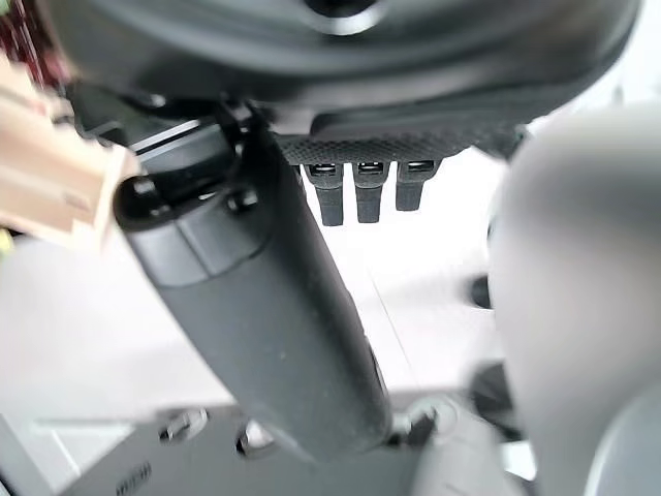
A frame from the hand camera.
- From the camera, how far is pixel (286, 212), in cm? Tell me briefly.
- 6.3 centimetres, roughly.
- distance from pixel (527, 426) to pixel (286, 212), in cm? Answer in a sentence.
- I'd say 11.2 centimetres.
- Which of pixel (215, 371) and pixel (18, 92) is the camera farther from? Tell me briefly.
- Looks like pixel (18, 92).
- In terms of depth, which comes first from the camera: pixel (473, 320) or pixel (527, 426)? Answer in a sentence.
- Pretty sure it's pixel (527, 426).
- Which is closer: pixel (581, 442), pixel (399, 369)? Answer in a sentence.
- That's pixel (581, 442).
